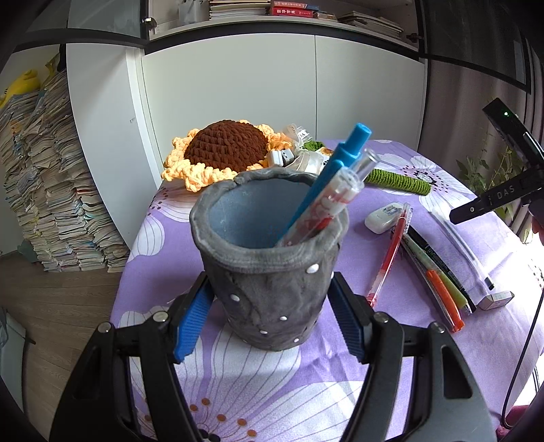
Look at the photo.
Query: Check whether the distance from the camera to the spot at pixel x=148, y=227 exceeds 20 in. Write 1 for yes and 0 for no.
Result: 0
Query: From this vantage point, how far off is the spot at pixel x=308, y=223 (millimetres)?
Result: 78 mm
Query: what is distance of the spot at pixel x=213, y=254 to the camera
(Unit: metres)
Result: 0.069 m
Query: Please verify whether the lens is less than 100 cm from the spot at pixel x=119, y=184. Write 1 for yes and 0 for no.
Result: 1
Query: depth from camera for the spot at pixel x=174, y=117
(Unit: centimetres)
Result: 51.8 cm
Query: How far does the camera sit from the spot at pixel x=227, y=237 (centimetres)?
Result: 10.3 cm
